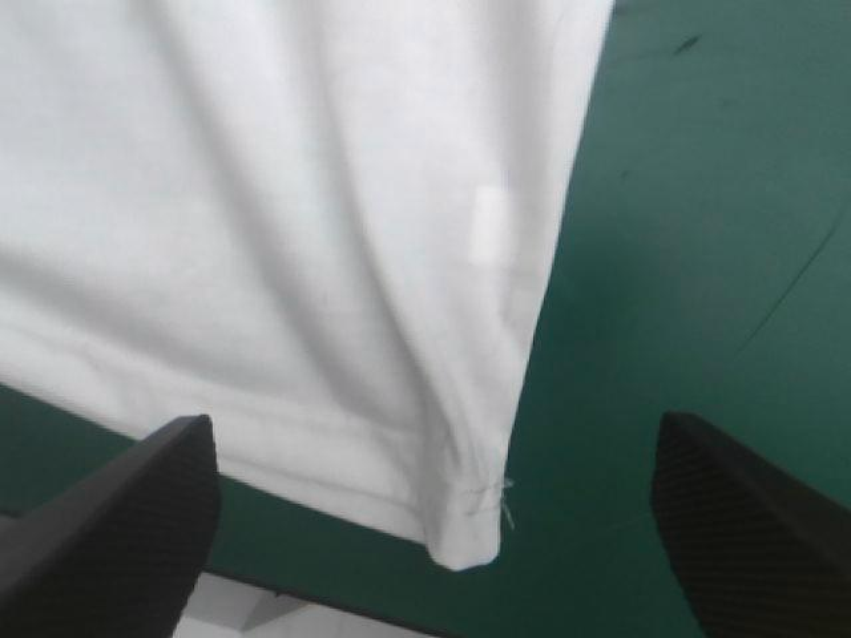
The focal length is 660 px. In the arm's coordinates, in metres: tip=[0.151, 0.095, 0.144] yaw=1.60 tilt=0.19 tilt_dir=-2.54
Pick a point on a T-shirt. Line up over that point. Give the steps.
T-shirt: pixel (282, 213)
Spot straight below the gripper: (453, 354)
Offset right in the picture ≈ -0.048 m
Offset up in the picture ≈ 0.038 m
Picture right, in the arm's axes = (cos(yaw), sin(yaw)) = (cos(1.60), sin(1.60)) = (-0.029, 1.000)
Picture up, in the arm's axes = (-sin(yaw), cos(yaw)) = (-1.000, -0.029)
Move = offset right · picture right + offset up · picture up = -0.048 · (-0.029, 1.000) + 0.038 · (-1.000, -0.029) = (-0.037, -0.049) m
Goal = tip + move = (0.151, 0.095) + (-0.037, -0.049) = (0.114, 0.046) m
Length of the move = √((-0.037)² + (-0.049)²) = 0.061 m
Lined up before the move (within 0.02 m)? 0.061 ≥ 0.02, so no
